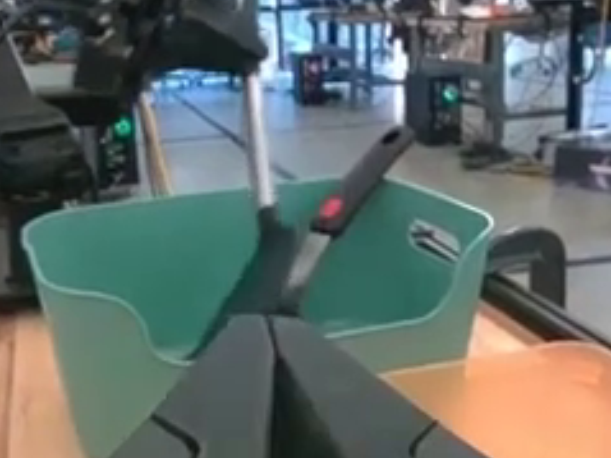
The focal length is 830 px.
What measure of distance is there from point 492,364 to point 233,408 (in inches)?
15.86

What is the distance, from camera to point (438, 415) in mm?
457

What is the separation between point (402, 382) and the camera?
1.479 ft

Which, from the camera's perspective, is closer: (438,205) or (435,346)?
(435,346)

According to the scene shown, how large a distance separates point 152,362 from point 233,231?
20.4cm

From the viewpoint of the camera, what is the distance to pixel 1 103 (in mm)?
694

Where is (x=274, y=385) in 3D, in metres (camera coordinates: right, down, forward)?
(-0.004, 0.016, 0.087)

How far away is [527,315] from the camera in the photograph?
0.661 metres

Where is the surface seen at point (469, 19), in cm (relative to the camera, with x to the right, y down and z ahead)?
(95.4, -125.4, 508.0)

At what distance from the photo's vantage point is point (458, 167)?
4.780 m

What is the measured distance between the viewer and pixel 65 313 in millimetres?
424

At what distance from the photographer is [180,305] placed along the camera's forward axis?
60.7 centimetres

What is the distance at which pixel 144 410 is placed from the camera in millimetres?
435

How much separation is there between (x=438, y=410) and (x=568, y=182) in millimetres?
4159

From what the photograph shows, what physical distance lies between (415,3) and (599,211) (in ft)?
7.570

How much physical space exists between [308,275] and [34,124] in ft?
0.911

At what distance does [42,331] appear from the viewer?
0.678 meters

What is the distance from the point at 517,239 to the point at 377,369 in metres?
0.302

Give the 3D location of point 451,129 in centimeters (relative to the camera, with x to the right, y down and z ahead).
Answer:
(86.5, -61.2, 520.4)

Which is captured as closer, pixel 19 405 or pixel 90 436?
pixel 90 436
